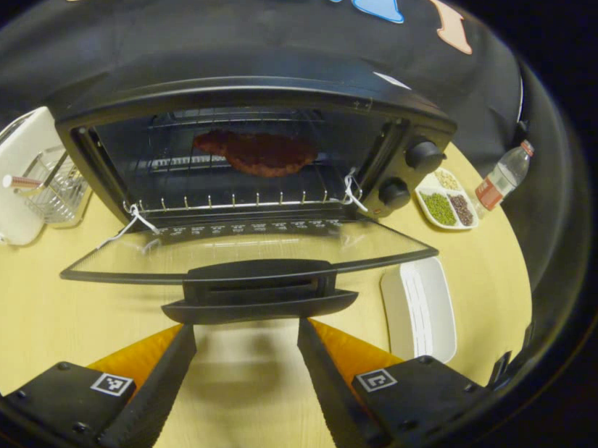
Input: Taking 21 inches as the threshold, is the point at (x=384, y=158) beyond it from the camera?
[A] No
[B] Yes
Output: A
Input: In terms of distance to the camera, which is greater: the point at (x=355, y=382) or the black electric oven at pixel (x=391, y=112)?
[A] the point at (x=355, y=382)
[B] the black electric oven at pixel (x=391, y=112)
Output: B
Input: Work out how far the point at (x=109, y=300) is from the camera's viewpoint.
[A] 4.4 inches
[B] 6.8 inches
Output: B
Input: What's the length of the vector from the point at (x=164, y=360) to the black electric oven at pixel (x=391, y=112)?
[A] 5.6 inches
[B] 9.7 inches
Output: B
Input: Assess if the point at (x=164, y=360) is at a larger distance from the camera than the point at (x=395, y=279).
[A] No
[B] Yes
Output: A
